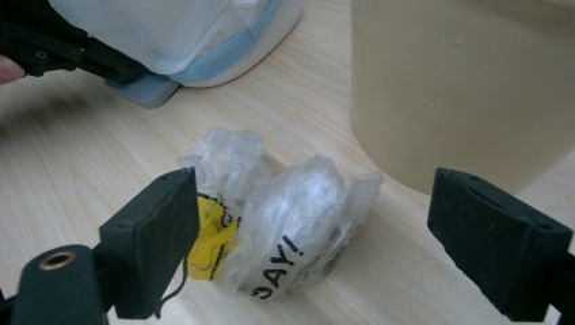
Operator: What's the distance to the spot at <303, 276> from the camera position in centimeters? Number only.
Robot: 14
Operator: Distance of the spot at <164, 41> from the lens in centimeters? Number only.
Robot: 21
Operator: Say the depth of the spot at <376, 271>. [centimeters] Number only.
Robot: 16
